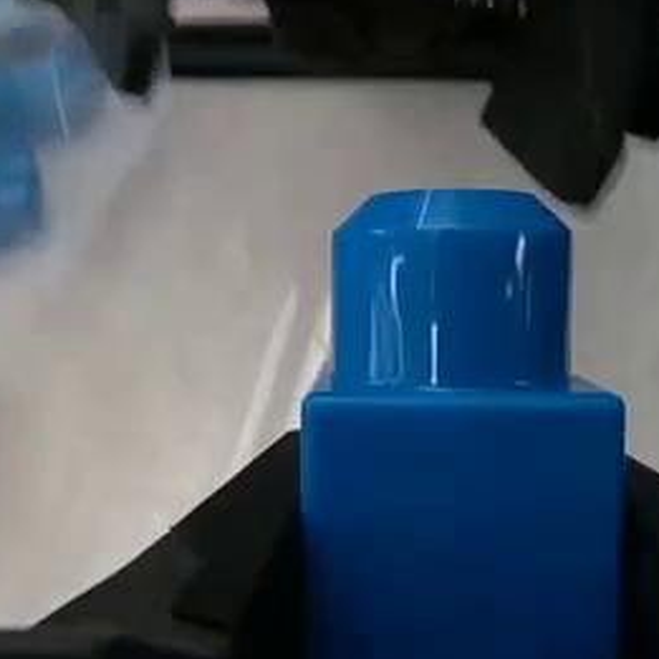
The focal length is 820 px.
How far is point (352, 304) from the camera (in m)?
0.087
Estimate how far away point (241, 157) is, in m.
0.523
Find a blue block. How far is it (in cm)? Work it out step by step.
Location: (460, 445)
Edges: (304, 482), (622, 482)
Apparent span = 622 − 304 = 318 px
Real span ≈ 3.0 cm
Distance from the camera = focal length × real span / apparent span = 820 × 3.0 / 318 = 7.7 cm
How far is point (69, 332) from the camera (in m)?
0.418
